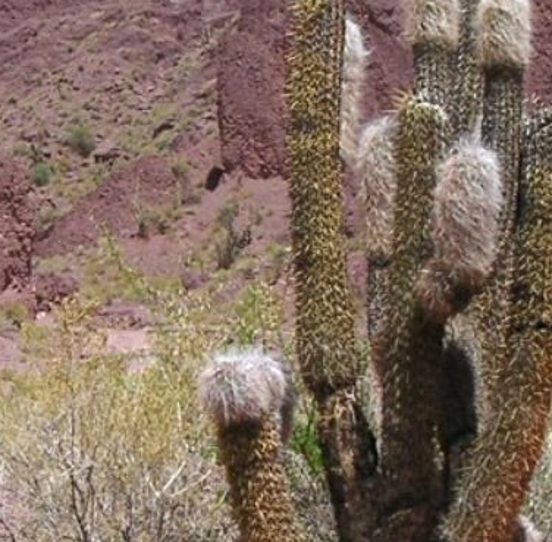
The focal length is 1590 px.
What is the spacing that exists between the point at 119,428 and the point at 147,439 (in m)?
0.17

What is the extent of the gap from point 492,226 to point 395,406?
93 centimetres

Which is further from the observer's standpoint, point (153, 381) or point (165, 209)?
point (165, 209)

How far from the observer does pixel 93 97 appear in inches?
1968

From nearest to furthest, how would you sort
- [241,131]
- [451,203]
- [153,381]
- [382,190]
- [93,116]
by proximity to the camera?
1. [451,203]
2. [382,190]
3. [153,381]
4. [241,131]
5. [93,116]

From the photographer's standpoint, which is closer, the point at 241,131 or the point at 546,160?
the point at 546,160

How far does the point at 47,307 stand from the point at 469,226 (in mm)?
18880

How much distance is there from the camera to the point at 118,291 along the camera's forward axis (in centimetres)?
2967

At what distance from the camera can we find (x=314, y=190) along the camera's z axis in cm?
718

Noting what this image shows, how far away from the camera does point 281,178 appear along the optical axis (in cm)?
3485

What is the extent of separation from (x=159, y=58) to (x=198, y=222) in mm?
17177

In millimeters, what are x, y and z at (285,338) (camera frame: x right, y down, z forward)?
(68, 483, 11522)

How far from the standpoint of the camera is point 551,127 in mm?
6923

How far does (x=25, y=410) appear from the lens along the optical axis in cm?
864

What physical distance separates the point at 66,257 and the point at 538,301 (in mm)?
30144

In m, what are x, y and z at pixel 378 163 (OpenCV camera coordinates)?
(0.49, -0.51, 7.59)

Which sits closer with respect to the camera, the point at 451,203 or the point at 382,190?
the point at 451,203

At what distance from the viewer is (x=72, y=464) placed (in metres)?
7.96

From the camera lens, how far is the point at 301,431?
9284 millimetres

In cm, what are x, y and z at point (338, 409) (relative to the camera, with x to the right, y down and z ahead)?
(27, 60, 704)

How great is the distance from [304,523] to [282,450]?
811 mm

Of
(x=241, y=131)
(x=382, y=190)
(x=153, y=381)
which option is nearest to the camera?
(x=382, y=190)

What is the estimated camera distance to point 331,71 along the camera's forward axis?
7.29 metres
